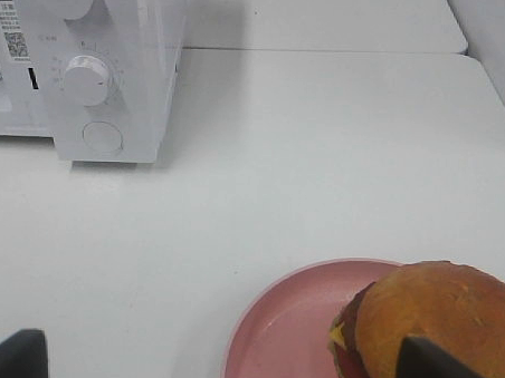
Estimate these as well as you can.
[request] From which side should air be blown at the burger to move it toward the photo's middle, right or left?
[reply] Right
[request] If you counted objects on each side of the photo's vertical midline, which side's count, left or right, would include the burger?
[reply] Right
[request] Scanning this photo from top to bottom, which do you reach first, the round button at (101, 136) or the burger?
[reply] The round button
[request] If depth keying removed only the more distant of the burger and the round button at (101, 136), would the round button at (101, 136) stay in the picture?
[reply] No
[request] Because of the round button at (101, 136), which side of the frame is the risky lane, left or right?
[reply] Left
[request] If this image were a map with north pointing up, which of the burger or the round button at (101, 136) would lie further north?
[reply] The round button
